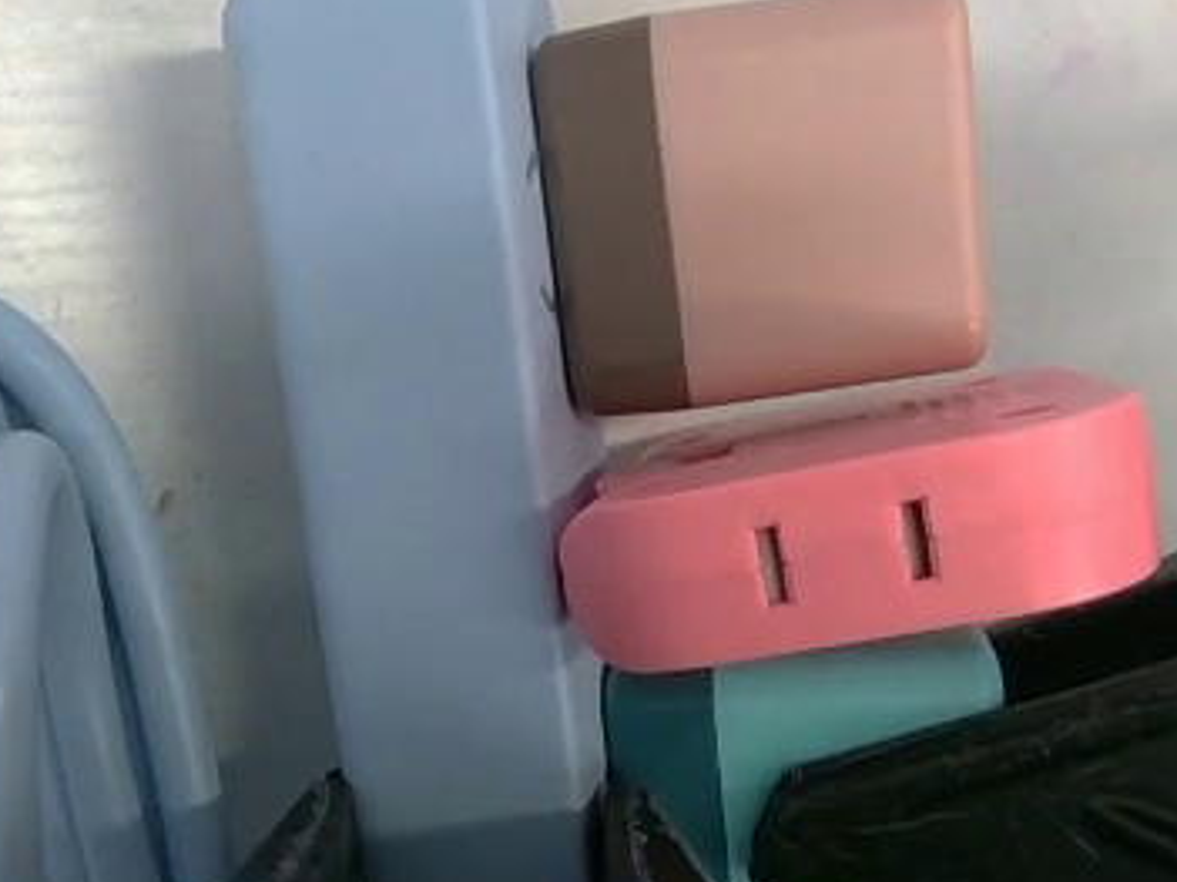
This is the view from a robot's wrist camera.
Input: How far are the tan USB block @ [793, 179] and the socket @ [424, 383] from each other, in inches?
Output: 1.7 in
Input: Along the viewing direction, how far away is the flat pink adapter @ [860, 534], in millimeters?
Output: 122 mm
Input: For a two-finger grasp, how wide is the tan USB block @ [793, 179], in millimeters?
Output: 44 mm
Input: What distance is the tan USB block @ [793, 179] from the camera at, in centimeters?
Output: 13.5 cm
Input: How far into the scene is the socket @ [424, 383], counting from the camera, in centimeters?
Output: 13.4 cm
